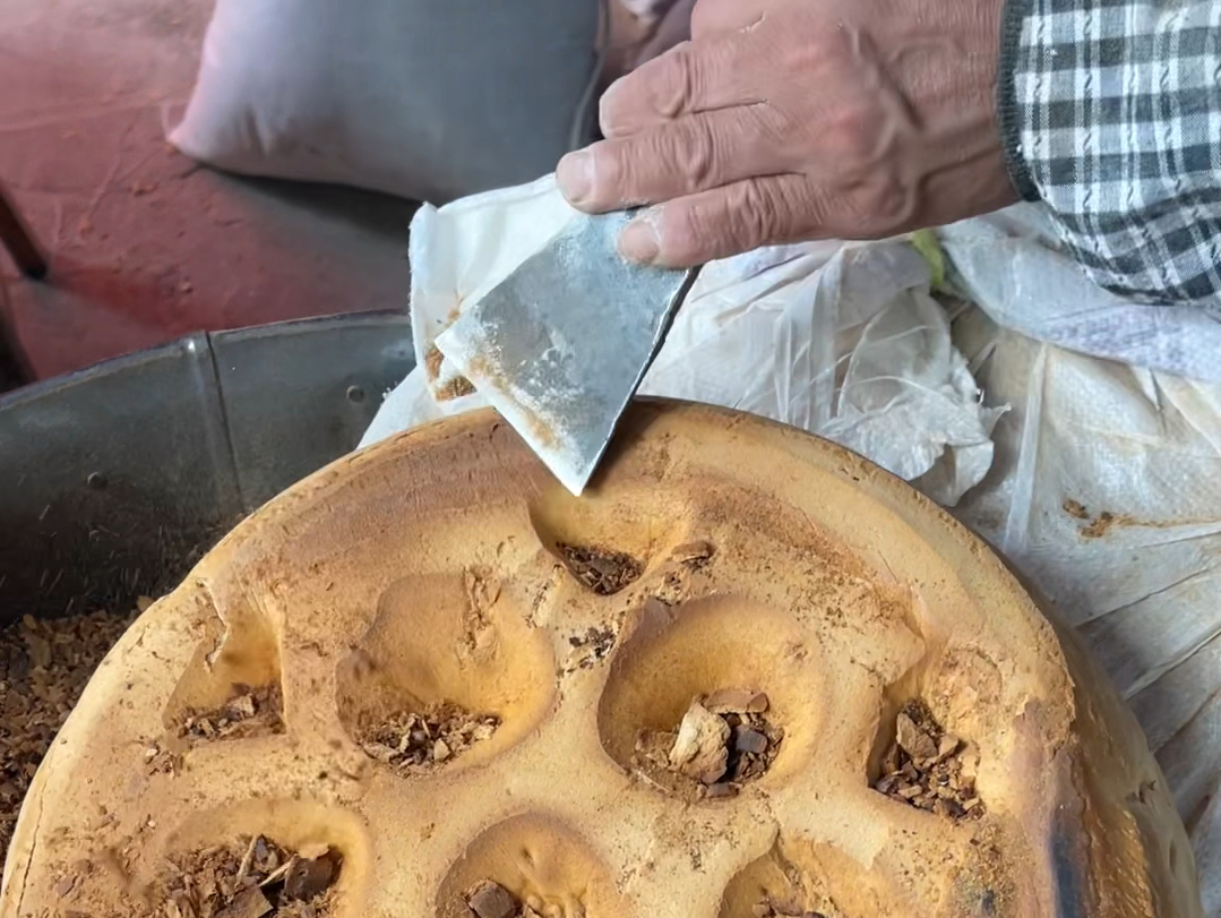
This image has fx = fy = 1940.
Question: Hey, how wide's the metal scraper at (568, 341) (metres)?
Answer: Around 0.061 metres, I'd say.

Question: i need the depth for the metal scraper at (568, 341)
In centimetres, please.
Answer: That's 66.2 centimetres.

